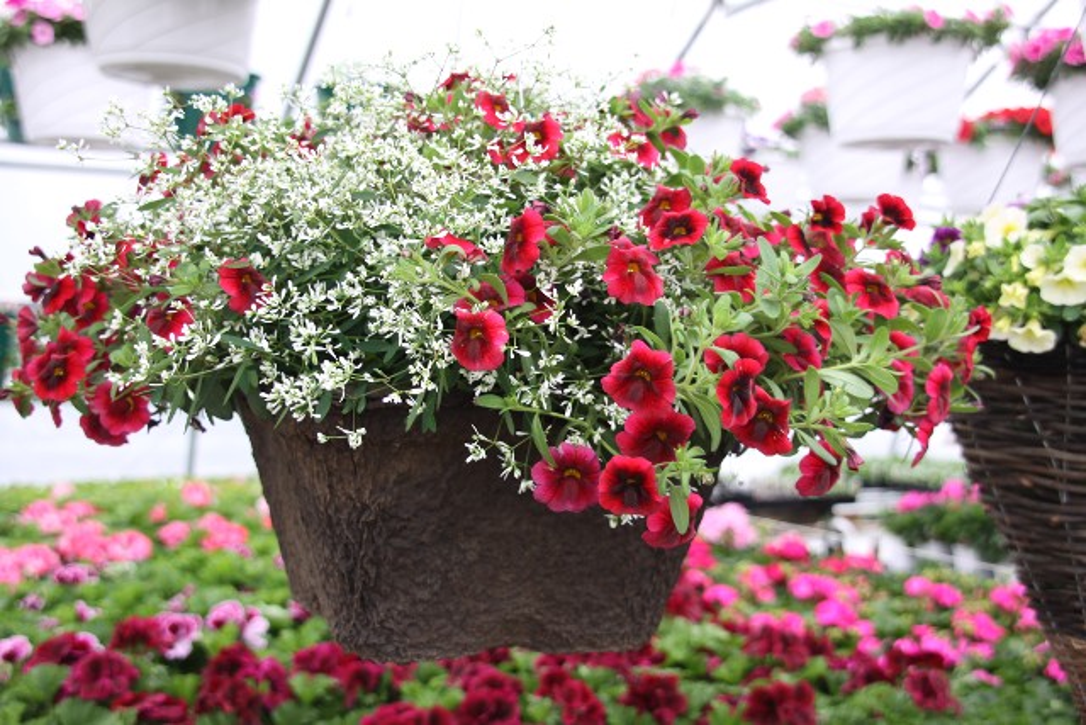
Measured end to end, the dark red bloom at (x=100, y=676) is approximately 7 centimeters.
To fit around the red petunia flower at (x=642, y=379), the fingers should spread 4 centimeters.
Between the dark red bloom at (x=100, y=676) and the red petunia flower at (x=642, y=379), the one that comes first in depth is the red petunia flower.
